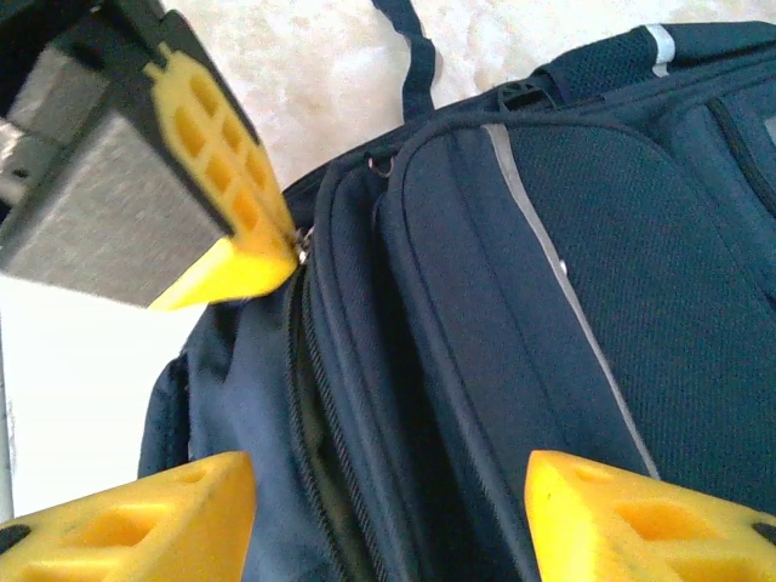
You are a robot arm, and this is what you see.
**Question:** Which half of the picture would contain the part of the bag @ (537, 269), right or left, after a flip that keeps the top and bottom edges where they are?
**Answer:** Left

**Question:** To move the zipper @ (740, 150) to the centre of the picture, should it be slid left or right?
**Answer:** Left

